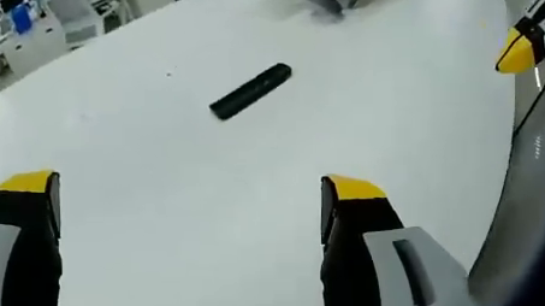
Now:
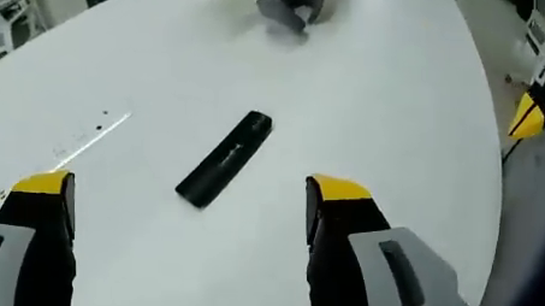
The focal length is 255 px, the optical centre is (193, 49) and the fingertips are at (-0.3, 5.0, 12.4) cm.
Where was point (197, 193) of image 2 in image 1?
[225, 111]
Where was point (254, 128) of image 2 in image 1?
[277, 74]
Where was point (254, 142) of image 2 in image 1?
[275, 83]
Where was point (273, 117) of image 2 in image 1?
[296, 70]
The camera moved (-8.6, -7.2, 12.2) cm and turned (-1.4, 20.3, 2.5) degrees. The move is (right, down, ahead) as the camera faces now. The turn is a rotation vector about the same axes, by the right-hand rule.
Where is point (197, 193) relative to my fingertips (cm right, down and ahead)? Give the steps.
Match in image 1: (225, 111)
Lens distortion: too large to triangulate
Estimated depth ≈ 24.3 cm
Right of the camera ≈ 0.5 cm
Down from the camera ≈ 15.5 cm
Offset = (right, down, depth) - fingertips = (0.5, 15.5, 24.3) - (-0.3, 5.0, 12.4) = (0.8, 10.5, 11.9) cm
Would closing now pinch that exact spot? no
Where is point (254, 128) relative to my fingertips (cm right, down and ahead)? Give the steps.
Match in image 1: (277, 74)
Lens distortion: small
With the camera's turn undone = (277, 74) rotated by (1.4, -20.3, -2.5) degrees = (185, 65)
Parallax in x = 185 - 254 = -69 px
Pixels from centre = 185 - 193 = -8 px
Depth = (focal length * move right - pixels from centre * move ahead) / parallax = (255 * (-8.6) - (-8) * 12.2) / (-69) = (-2193 - (-97.6)) / (-69) = -2095.4 / (-69) = 30.4 cm
Right of the camera ≈ 7.7 cm
Down from the camera ≈ 9.9 cm
Offset = (right, down, depth) - fingertips = (7.7, 9.9, 30.4) - (-0.3, 5.0, 12.4) = (8.0, 4.9, 18.0) cm
Would closing now pinch that exact spot? no
